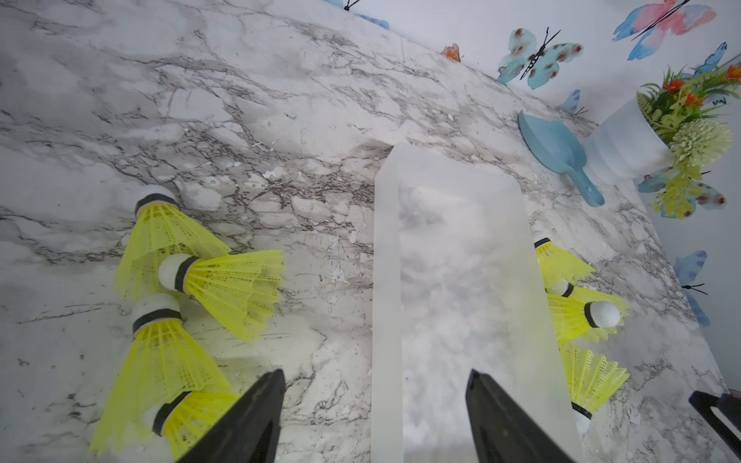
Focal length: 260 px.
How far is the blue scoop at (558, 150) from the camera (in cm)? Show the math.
Actual size: about 19.9 cm
Opposite edges: (521, 111), (603, 197)
Size in pixels = sqrt((603 - 521)^2 + (197 - 111)^2) = 119 px
Depth = focal length * actual size / size in pixels = 260 * 19.9 / 119 = 43.5 cm
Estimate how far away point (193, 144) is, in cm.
23.8
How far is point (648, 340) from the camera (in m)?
0.39
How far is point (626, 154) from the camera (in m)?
0.44
